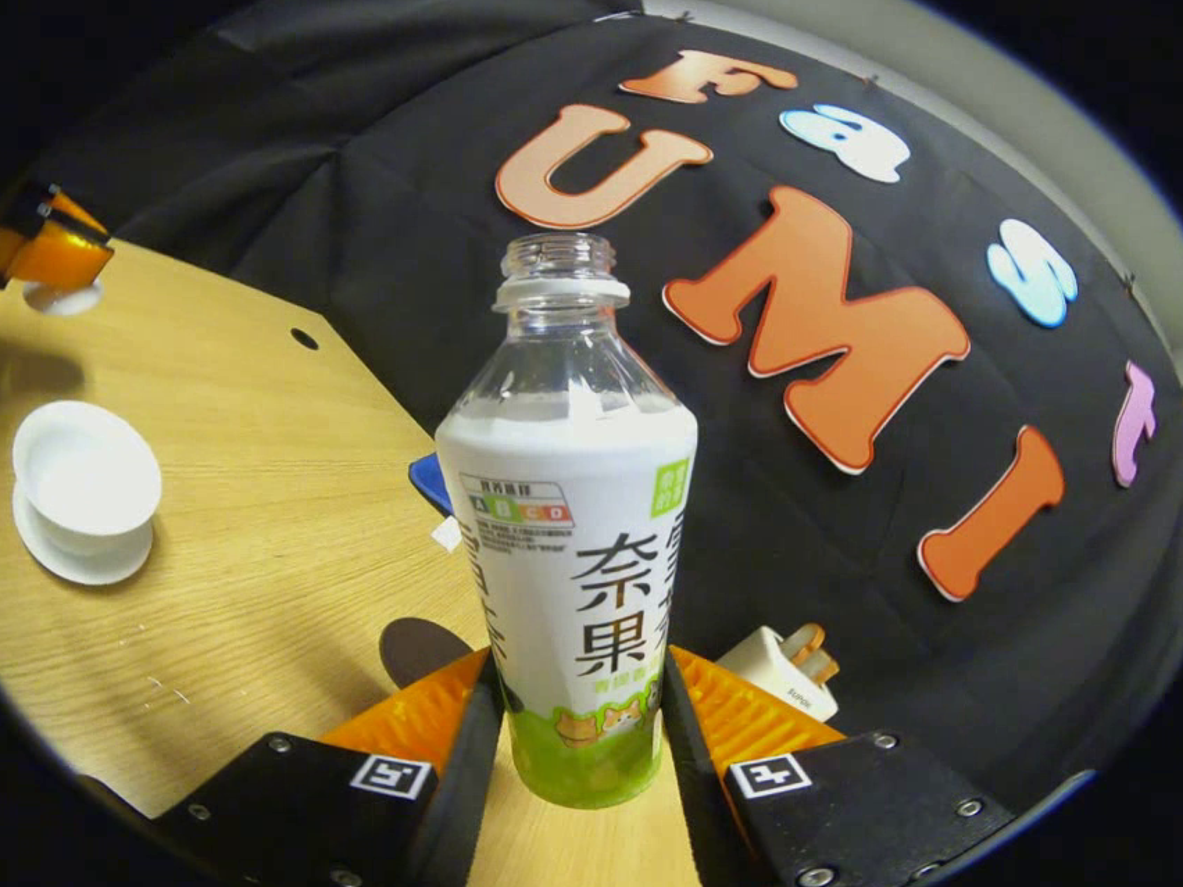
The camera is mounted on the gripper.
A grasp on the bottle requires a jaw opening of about 0.05m.
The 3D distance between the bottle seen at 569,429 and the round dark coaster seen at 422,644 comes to 0.28m.
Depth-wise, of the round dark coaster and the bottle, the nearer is the bottle.
